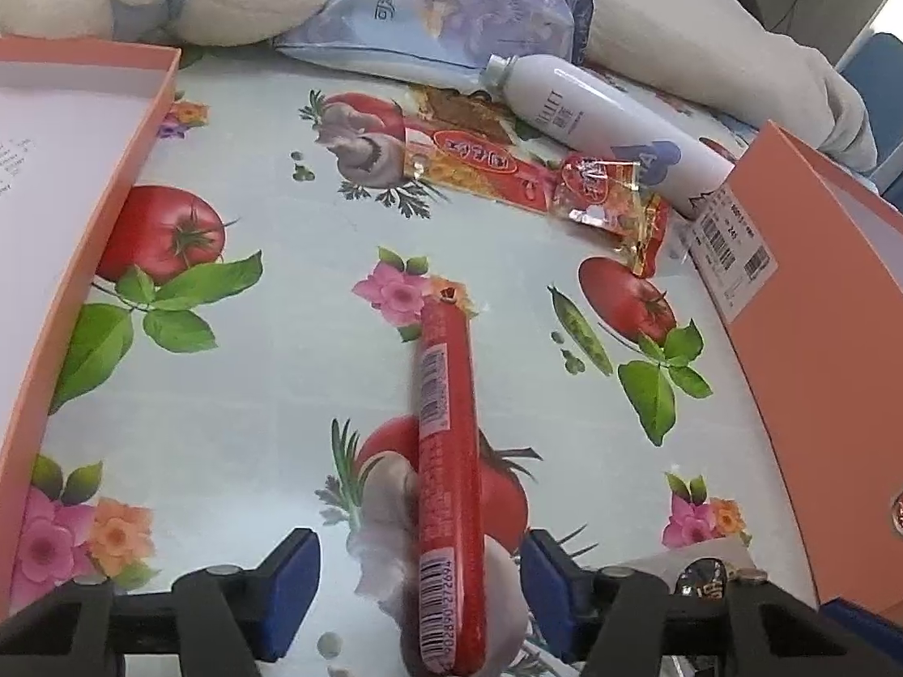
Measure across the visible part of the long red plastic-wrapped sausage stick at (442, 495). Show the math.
Actual size ≈ 2.0 cm
Opposite edges: (419, 495), (479, 495)
Size in the image = 479 - 419 = 60 px
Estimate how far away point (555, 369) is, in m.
0.278
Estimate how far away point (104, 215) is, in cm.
20.5
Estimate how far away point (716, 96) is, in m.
0.626
